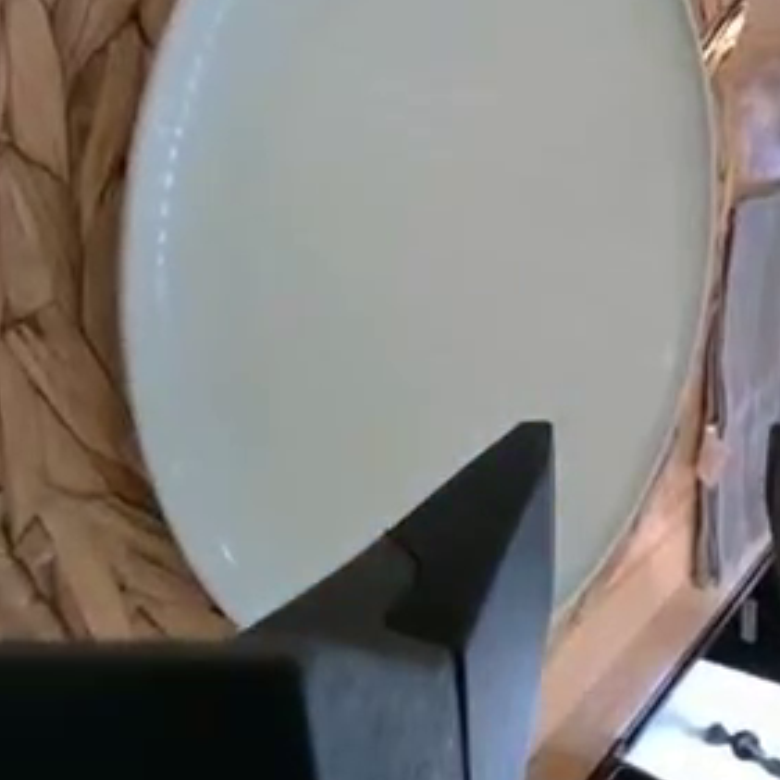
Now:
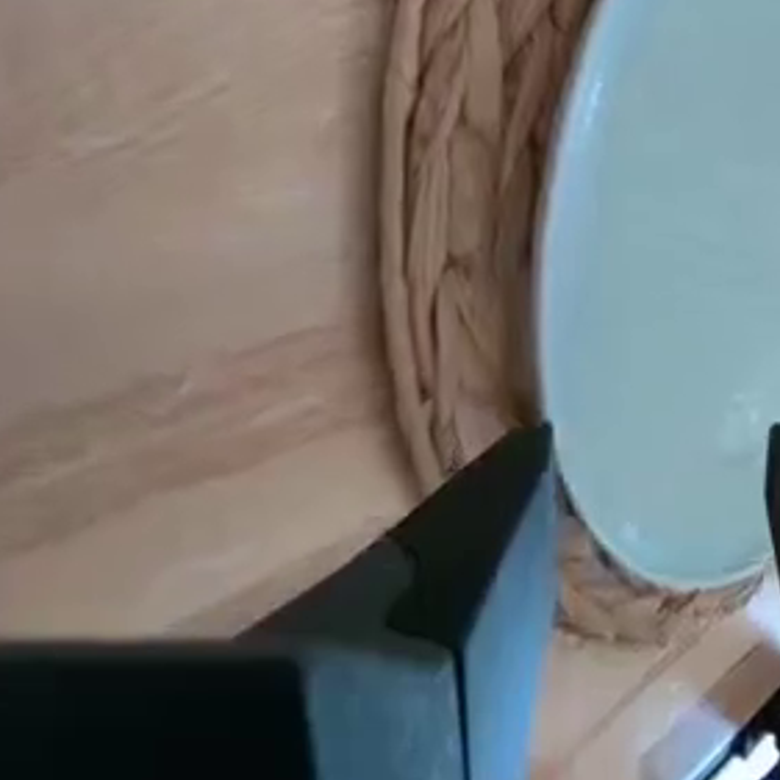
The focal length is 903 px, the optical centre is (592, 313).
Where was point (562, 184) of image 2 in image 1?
[148, 216]
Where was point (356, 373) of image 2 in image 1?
out of view
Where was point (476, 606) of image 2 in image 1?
on the gripper
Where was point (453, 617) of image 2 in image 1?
on the gripper
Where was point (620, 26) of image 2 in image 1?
[219, 36]
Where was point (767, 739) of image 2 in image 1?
out of view
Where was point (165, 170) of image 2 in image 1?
out of view
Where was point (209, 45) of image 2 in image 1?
out of view
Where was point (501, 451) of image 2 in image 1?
on the gripper
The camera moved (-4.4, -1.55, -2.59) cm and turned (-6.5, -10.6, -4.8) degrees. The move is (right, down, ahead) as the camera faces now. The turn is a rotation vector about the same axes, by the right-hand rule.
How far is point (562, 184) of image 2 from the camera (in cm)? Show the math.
Same point in image 1: (148, 216)
Lens distortion: small
With the camera's turn undone = (148, 216) rotated by (6.5, 10.6, 4.8) degrees = (347, 92)
Disparity in x = 347 − 562 = -215 px
Pixels from centre = 347 − 592 = -245 px
Depth = (focal length × move right − pixels from centre × move ahead) / disparity = (903 × (-4.4) − (-245) × (-2.59)) / (-215) = (-3973.2 − 634.55) / (-215) = -4607.75 / (-215) = 21.4 cm
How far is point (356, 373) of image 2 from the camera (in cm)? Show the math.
Same point in image 1: out of view, so can't triangulate
Depth by eye ≈ 21.3 cm
